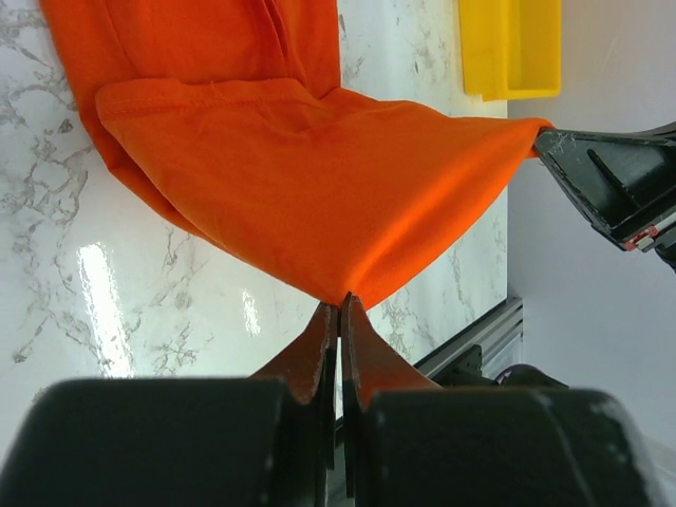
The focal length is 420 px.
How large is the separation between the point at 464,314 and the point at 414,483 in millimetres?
625

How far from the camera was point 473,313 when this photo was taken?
647 millimetres

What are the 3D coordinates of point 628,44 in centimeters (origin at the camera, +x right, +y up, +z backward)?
(43.3, 32.0, -62.1)

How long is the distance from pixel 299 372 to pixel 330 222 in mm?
99

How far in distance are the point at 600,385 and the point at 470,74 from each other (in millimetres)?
598

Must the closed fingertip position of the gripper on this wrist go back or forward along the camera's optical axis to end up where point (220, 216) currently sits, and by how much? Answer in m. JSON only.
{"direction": "forward", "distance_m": 0.036}

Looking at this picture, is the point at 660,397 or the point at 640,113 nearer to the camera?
the point at 640,113

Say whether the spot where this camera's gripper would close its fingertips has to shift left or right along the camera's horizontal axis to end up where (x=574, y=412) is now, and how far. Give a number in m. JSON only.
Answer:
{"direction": "right", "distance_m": 0.020}

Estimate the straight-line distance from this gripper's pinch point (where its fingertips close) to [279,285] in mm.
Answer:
211

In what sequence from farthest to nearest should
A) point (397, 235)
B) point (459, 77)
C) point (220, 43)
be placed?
point (459, 77) > point (220, 43) > point (397, 235)

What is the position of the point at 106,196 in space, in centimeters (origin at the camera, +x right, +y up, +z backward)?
(-14.2, 3.5, -24.6)

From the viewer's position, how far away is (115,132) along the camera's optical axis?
22.9 centimetres

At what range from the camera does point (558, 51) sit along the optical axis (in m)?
0.66

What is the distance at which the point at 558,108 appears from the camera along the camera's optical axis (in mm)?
698

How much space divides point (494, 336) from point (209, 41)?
0.63 meters

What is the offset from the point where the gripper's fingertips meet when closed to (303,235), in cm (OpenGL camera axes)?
(-1.4, 2.7, -1.8)

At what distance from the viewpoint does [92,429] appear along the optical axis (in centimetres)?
3.1

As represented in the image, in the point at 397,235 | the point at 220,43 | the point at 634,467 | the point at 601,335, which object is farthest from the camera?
the point at 601,335

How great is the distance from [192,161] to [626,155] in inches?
10.57

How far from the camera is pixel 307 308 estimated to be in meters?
0.38

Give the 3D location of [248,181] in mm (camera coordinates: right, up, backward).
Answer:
(-49, 38, -212)

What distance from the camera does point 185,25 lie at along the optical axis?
0.26 m

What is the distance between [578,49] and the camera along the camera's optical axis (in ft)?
2.17

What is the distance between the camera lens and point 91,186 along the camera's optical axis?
0.24 metres

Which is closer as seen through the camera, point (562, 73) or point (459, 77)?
point (459, 77)

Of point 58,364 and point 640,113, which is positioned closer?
point 58,364

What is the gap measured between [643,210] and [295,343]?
10.62 inches
